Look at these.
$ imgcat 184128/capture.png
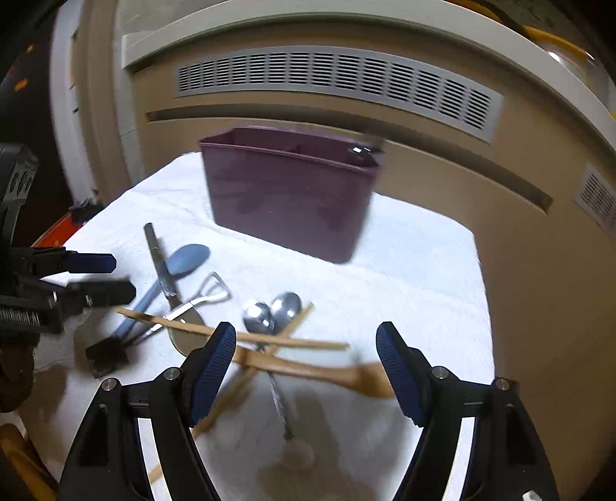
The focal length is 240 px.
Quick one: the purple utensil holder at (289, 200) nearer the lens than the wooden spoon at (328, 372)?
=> no
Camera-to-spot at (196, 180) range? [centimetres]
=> Maybe 35.8 centimetres.
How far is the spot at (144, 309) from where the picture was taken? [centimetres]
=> About 18.0 centimetres.
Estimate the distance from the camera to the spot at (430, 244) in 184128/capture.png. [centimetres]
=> Its depth is about 27.7 centimetres.
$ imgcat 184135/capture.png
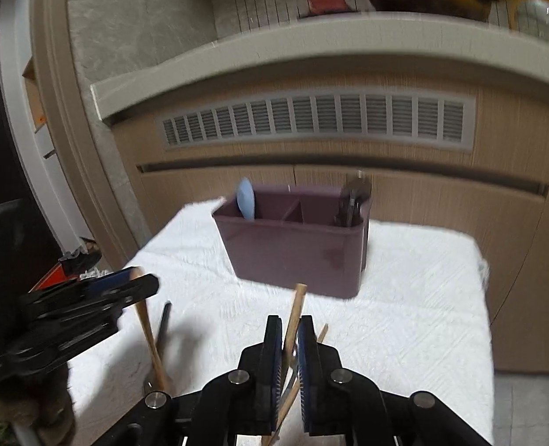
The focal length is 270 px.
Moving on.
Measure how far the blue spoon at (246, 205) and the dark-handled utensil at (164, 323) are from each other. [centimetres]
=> It comes to 19.7 centimetres.
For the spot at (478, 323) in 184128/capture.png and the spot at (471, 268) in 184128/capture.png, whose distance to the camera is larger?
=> That would be the spot at (471, 268) in 184128/capture.png.
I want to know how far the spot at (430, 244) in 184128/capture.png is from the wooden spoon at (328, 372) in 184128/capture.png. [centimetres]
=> The distance is about 21.4 centimetres.
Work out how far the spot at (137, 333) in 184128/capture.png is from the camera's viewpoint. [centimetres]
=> It's 16.4 centimetres away.
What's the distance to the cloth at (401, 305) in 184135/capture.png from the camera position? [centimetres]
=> That's 28.7 centimetres.
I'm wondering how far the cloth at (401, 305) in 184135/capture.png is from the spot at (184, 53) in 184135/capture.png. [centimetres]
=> It comes to 97.7 centimetres.
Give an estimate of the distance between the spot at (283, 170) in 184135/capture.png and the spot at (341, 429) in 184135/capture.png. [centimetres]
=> I get 44.6 centimetres.
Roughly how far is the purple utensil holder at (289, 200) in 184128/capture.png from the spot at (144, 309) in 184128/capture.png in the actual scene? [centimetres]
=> Straight line: 17.1 centimetres.
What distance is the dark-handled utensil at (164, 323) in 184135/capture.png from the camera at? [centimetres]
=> 33.1 centimetres.
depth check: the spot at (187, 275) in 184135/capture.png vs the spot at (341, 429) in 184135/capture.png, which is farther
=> The spot at (187, 275) in 184135/capture.png is deeper.
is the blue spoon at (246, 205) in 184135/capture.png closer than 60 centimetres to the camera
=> yes
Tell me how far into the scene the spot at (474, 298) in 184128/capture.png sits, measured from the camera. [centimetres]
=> Roughly 21.6 centimetres from the viewpoint.
